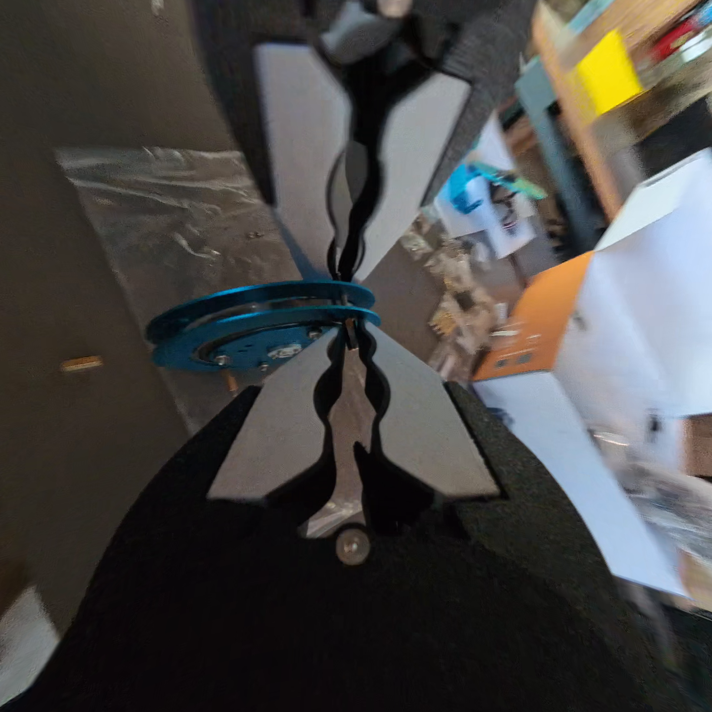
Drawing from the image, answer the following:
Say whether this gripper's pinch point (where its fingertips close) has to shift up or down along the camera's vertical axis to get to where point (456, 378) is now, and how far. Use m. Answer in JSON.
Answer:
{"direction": "down", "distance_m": 0.041}

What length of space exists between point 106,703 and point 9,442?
0.18 metres

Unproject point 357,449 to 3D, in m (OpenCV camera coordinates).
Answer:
(0.001, 0.078, 0.251)

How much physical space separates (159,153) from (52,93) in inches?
2.34

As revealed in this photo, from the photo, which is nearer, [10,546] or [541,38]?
[10,546]

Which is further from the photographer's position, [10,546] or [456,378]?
[456,378]

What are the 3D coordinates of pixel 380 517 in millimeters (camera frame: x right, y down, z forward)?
(20, 130, 240)

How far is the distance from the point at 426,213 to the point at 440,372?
205 millimetres

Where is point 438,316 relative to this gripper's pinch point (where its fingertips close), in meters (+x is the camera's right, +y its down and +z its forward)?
(0.095, -0.029, 0.188)

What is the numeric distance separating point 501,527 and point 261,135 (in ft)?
0.39

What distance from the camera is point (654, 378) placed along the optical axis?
48.6 cm

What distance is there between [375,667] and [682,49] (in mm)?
4262

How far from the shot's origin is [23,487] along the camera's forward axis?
148mm

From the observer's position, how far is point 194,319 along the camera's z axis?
0.396 ft

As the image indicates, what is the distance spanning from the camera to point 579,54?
111.5 cm

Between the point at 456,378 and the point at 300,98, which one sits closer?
the point at 300,98

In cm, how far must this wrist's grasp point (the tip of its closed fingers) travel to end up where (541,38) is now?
135.3

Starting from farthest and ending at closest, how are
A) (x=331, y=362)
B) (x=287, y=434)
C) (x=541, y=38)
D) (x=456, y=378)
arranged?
(x=541, y=38) > (x=456, y=378) > (x=331, y=362) > (x=287, y=434)

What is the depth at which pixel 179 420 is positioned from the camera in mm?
189

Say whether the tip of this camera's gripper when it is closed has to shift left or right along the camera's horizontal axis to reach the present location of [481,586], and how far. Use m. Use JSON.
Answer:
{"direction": "right", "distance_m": 0.021}

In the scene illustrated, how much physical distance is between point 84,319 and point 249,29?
0.18 meters

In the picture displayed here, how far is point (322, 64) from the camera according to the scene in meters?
0.08

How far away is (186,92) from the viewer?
0.24 m

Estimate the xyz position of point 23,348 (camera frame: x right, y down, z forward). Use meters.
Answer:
(-0.176, -0.004, 0.158)

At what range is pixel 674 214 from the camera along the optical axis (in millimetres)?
555

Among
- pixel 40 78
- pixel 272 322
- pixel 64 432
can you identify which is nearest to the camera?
pixel 272 322

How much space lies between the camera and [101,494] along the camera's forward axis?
162 millimetres
